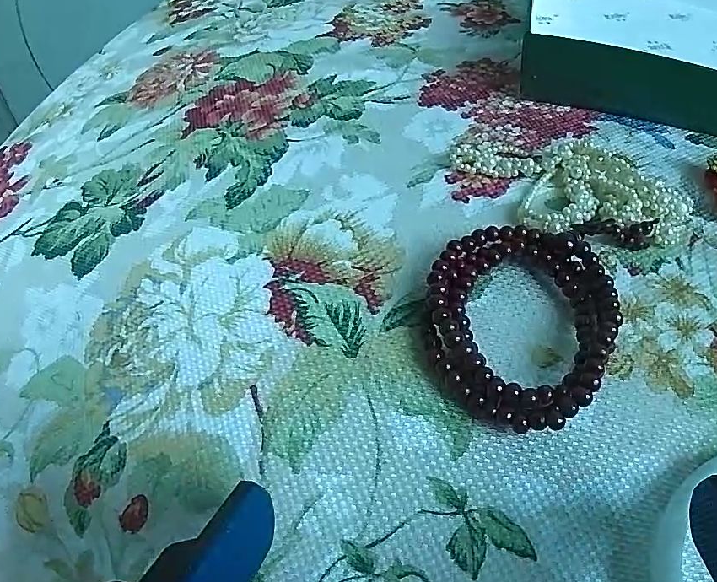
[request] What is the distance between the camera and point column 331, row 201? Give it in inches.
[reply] roughly 7.8 in
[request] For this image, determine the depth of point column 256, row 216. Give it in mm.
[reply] roughly 201 mm
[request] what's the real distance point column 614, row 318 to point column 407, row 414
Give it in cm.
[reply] roughly 6.4 cm
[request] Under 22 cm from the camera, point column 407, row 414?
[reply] yes
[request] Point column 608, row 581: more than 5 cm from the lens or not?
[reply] yes
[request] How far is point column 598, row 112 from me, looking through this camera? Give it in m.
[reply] roughly 0.216 m
